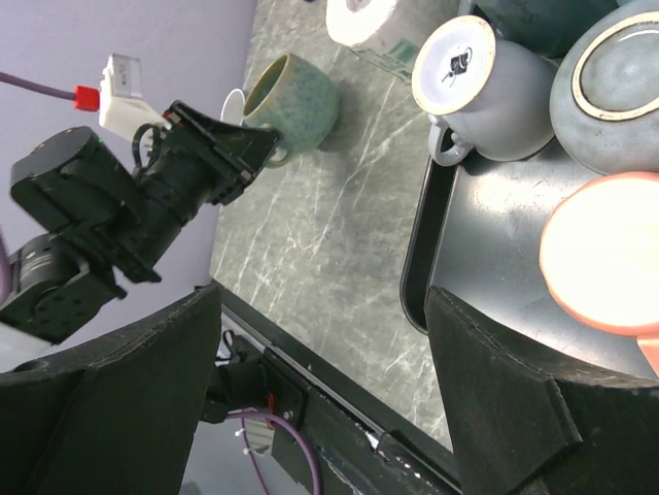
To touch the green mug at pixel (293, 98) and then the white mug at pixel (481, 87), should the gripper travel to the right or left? right
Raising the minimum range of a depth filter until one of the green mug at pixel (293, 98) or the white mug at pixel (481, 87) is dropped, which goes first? the white mug
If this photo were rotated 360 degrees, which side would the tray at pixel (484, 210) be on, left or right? right
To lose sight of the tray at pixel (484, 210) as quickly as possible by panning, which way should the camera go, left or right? left
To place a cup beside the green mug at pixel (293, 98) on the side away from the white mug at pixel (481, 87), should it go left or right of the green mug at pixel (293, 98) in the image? left
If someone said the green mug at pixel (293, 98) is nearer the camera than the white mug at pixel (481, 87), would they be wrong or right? wrong
